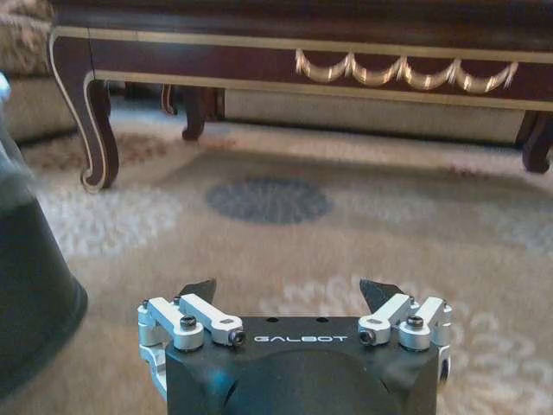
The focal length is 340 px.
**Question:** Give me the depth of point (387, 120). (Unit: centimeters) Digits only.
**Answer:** 189.9

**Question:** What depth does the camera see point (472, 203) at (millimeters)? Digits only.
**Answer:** 1048

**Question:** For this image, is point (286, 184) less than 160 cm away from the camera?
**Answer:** Yes.

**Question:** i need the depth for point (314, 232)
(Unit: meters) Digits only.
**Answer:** 0.806

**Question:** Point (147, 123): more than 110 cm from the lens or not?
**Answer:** Yes.

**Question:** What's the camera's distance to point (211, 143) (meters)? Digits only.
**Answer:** 1.565

